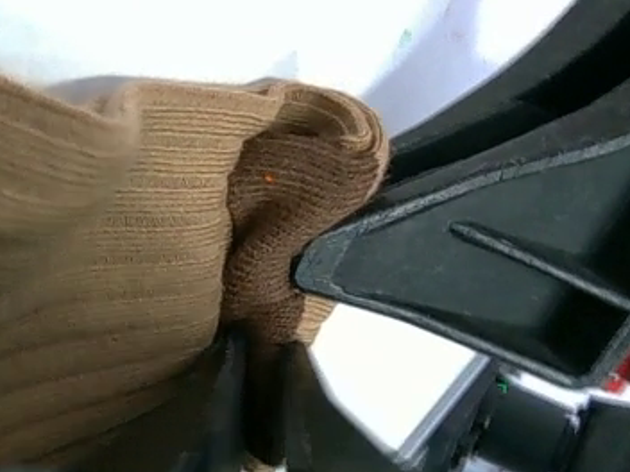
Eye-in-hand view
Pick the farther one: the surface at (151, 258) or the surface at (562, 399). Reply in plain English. Between the surface at (151, 258) and the surface at (562, 399), the greater distance from the camera belongs to the surface at (562, 399).
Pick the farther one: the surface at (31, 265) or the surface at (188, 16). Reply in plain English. Between the surface at (31, 265) and the surface at (188, 16), the greater distance from the camera belongs to the surface at (188, 16).
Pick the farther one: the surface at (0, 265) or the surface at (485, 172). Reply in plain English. Between the surface at (0, 265) and the surface at (485, 172), the greater distance from the camera belongs to the surface at (485, 172).
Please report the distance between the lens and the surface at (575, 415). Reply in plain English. The surface at (575, 415) sits 48.8cm from the camera.
